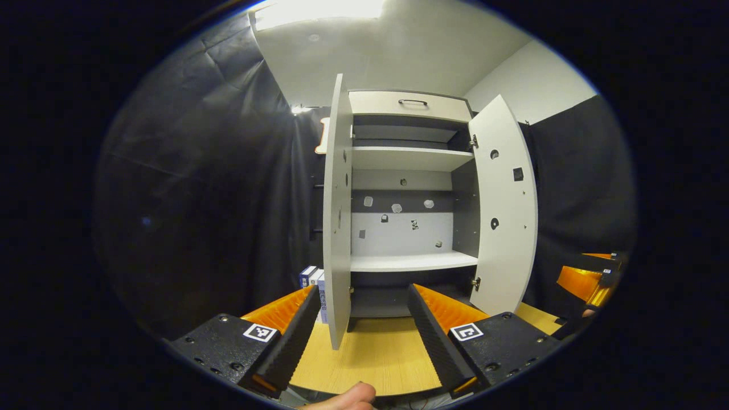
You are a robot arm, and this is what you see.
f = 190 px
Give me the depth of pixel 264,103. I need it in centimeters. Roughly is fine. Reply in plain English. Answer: Pixel 264,103 has a depth from the camera of 76 cm.
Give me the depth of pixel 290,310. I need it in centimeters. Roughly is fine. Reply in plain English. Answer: Pixel 290,310 has a depth from the camera of 10 cm.
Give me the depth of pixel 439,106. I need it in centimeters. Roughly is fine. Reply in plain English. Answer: Pixel 439,106 has a depth from the camera of 53 cm.
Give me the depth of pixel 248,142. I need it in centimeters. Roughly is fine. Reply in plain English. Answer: Pixel 248,142 has a depth from the camera of 71 cm.
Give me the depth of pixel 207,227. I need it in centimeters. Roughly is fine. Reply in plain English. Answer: Pixel 207,227 has a depth from the camera of 49 cm.
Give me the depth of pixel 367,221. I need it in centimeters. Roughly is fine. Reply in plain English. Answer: Pixel 367,221 has a depth from the camera of 79 cm.
